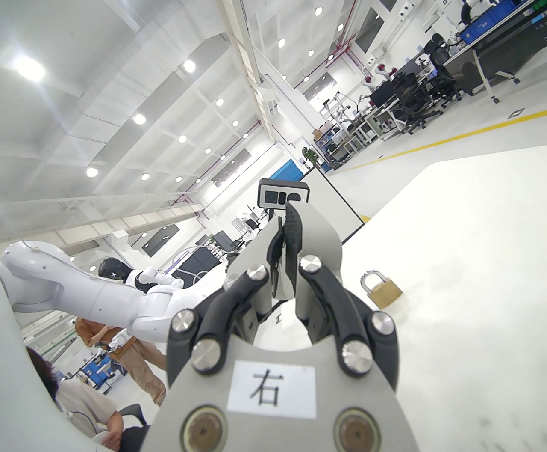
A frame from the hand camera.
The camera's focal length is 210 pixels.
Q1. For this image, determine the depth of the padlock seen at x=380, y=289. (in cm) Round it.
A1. 31

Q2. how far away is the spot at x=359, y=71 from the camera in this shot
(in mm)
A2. 6231

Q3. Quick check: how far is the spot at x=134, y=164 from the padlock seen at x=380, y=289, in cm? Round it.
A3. 553

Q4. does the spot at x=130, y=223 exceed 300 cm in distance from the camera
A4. yes

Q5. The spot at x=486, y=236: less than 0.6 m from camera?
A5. yes

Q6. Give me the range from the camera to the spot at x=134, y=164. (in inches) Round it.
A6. 174

